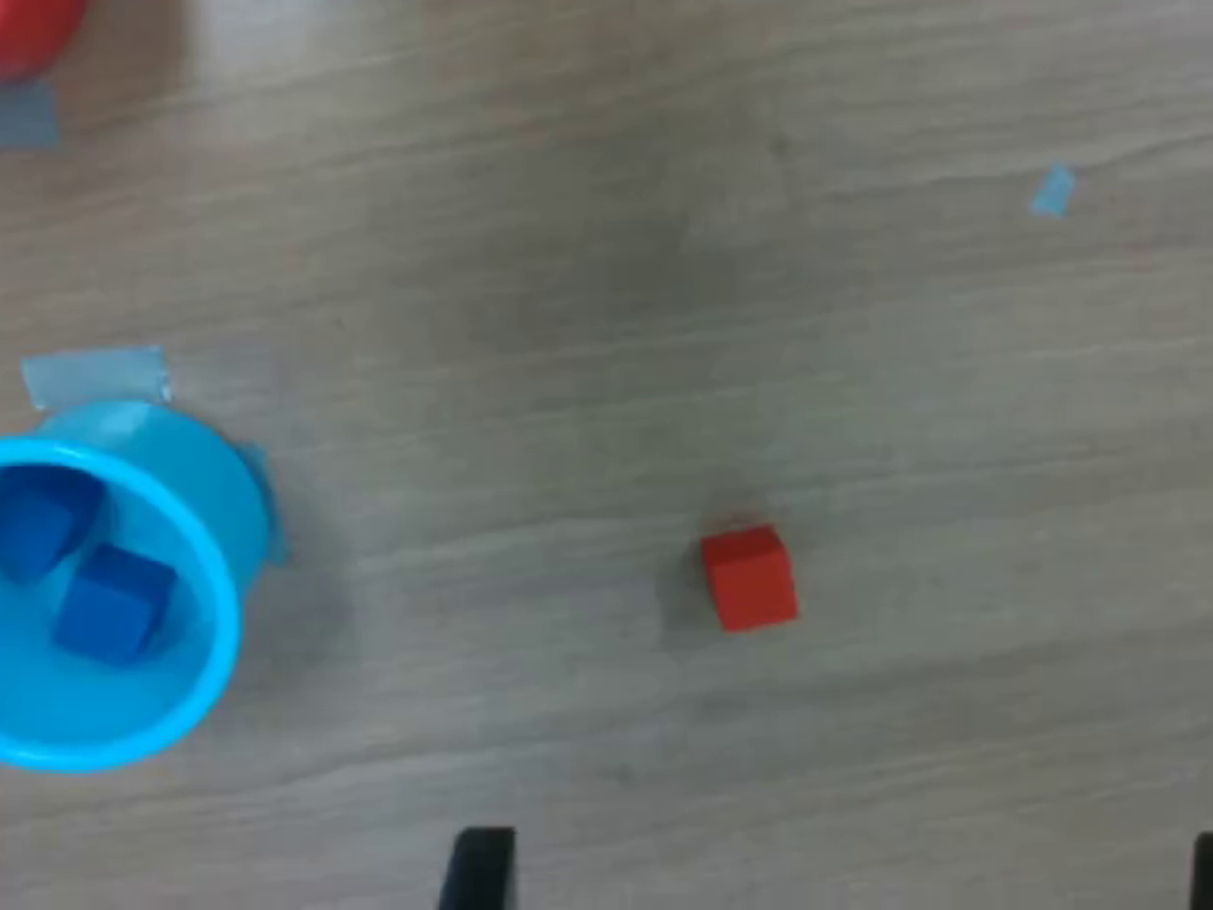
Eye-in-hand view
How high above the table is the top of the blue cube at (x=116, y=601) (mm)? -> 34 millimeters
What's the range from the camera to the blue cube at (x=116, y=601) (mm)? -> 361 millimeters
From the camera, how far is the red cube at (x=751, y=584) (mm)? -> 377 millimeters
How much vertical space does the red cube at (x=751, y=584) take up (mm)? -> 26 millimeters
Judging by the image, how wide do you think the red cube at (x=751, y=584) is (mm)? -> 26 millimeters
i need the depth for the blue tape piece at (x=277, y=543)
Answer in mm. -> 392 millimeters
